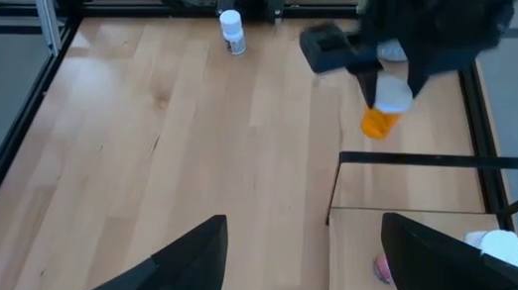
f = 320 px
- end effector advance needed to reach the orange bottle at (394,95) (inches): 10
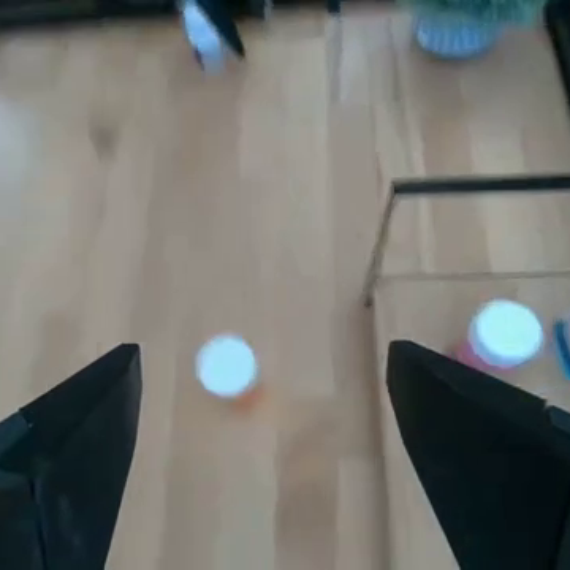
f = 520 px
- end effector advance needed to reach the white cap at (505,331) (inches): 8
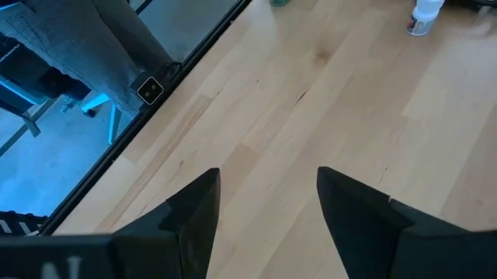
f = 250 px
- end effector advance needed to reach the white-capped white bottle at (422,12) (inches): 13
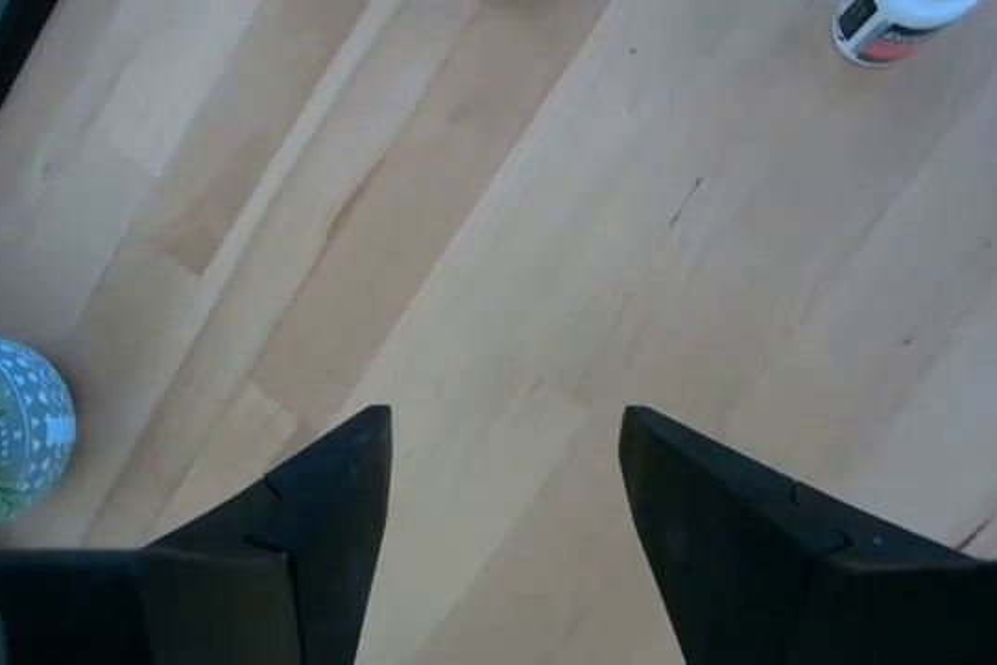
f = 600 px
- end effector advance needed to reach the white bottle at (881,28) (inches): 5
